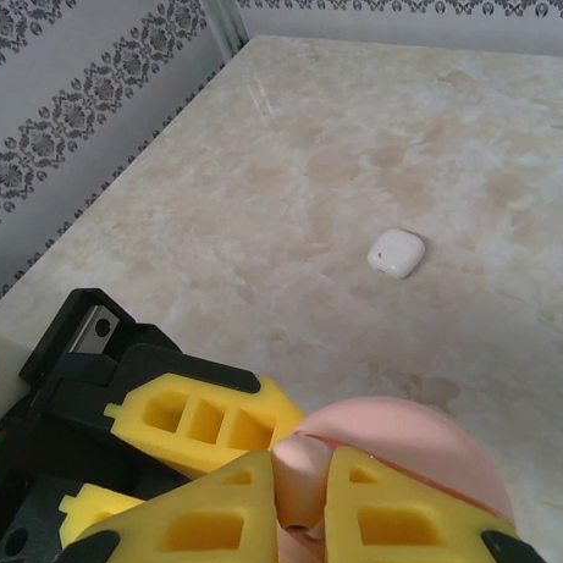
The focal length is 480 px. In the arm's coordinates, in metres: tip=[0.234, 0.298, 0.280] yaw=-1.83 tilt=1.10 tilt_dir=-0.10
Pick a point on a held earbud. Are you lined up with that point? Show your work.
Held earbud: pixel (297, 459)
Going straight down, the gripper lands at: (302, 479)
Offset right in the picture ≈ 0.002 m
Offset up in the picture ≈ 0.001 m
Picture right, in the arm's axes = (cos(yaw), sin(yaw)) = (cos(-1.83), sin(-1.83)) = (-0.256, -0.967)
Picture up, in the arm's axes = (-sin(yaw), cos(yaw)) = (0.967, -0.256)
Move = offset right · picture right + offset up · picture up = 0.002 · (-0.256, -0.967) + 0.001 · (0.967, -0.256) = (0.000, -0.002) m
New position = tip + move = (0.234, 0.298) + (0.000, -0.002) = (0.234, 0.296) m
Length of the move = √(0.000² + (-0.002)²) = 0.002 m
Lined up (within 0.02 m)? 0.002 < 0.02, so yes
